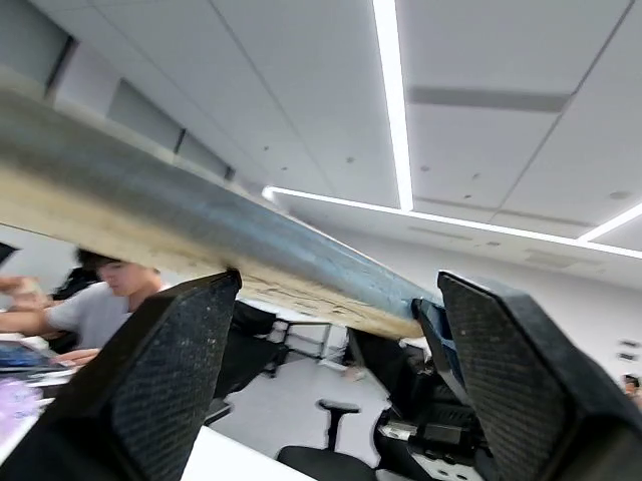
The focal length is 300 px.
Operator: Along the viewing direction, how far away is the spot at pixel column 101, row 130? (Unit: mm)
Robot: 69 mm
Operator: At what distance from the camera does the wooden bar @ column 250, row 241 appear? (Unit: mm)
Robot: 84 mm
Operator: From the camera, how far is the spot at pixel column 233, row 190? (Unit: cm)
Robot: 8.2 cm
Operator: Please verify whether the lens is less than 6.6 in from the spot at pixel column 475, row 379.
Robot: Yes
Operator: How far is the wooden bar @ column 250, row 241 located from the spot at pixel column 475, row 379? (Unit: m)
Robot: 0.067 m
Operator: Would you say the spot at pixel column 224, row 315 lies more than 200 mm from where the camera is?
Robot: No
